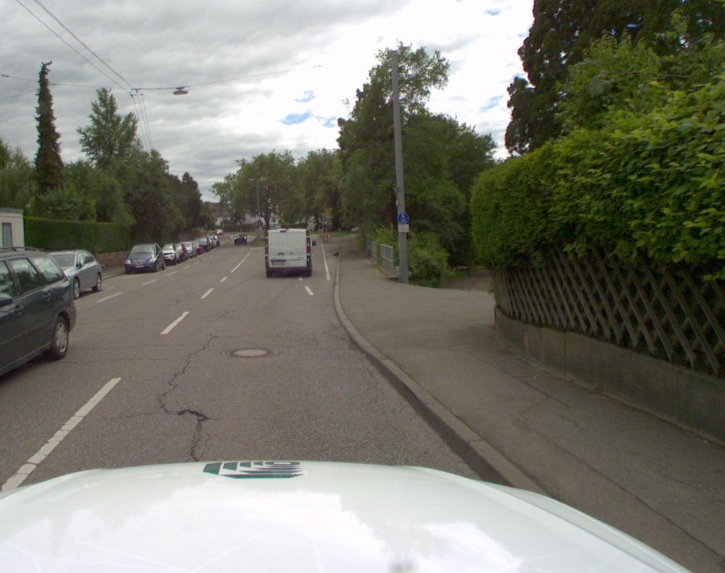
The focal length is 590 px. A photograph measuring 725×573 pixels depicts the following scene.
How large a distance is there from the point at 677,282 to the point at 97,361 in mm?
5761

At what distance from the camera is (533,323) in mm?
6915

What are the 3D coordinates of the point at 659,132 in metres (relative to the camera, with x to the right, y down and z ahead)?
(1.96, -1.06, 4.49)

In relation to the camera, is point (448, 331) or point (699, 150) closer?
point (699, 150)

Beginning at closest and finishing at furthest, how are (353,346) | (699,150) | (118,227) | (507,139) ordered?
(699,150), (353,346), (118,227), (507,139)

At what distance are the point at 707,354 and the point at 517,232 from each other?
8.35 ft

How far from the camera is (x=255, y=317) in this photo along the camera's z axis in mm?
11143

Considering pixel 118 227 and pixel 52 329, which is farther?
pixel 118 227

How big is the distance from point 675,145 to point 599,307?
180 cm

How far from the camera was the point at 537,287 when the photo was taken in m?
6.99

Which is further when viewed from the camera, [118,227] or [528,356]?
[118,227]

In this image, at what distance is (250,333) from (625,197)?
19.4 feet

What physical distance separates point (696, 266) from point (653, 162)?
2.60 ft

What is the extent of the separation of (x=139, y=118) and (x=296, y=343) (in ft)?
177

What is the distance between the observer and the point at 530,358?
6849 millimetres

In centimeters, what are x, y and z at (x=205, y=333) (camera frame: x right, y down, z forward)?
(-250, 73, 899)

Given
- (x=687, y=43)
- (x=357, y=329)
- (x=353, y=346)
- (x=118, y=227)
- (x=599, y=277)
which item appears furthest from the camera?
(x=118, y=227)

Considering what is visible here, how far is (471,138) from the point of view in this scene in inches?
2280

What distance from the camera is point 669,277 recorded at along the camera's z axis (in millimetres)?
4784

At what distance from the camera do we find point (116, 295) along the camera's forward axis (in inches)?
625

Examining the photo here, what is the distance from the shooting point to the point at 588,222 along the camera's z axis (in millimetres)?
5290

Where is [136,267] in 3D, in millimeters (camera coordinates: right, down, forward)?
(-12170, -946, 29896)

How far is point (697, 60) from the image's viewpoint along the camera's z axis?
6498mm
